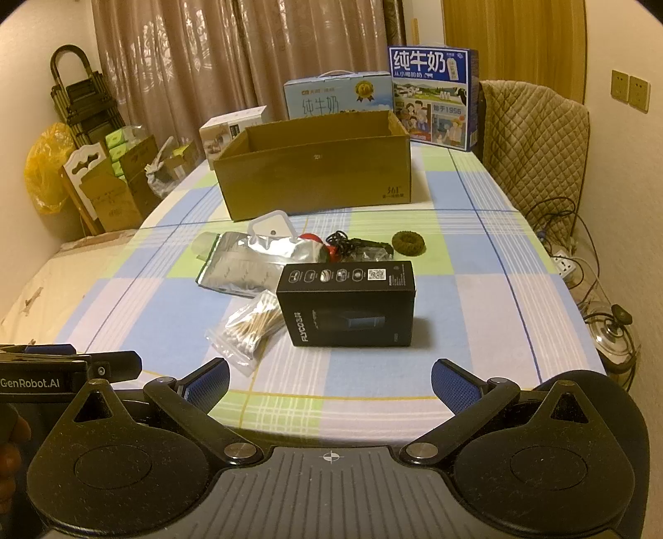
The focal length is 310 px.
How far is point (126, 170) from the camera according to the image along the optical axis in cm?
107.7

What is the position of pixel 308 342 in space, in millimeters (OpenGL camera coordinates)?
(-23, -59, -322)

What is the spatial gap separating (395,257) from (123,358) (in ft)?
1.161

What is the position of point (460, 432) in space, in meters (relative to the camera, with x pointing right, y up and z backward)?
(0.030, -0.034, -0.062)

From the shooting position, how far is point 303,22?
1.182 meters

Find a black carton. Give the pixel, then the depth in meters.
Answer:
(352, 307), 0.282 meters

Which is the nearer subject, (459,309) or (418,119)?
(459,309)

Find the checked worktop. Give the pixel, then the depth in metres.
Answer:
(477,299), 0.346 metres

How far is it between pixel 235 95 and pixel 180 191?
3.737 feet

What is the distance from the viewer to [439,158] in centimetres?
67.8

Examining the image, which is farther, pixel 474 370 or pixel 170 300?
pixel 170 300

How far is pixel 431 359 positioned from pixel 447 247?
196 millimetres

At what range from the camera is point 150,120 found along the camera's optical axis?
5.085ft

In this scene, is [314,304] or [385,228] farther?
[385,228]

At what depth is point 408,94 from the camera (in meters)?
0.687

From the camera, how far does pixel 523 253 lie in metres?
0.396

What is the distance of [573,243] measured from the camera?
84.8 cm

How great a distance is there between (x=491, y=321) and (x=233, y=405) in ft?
0.962

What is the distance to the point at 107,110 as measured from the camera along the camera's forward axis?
1441mm
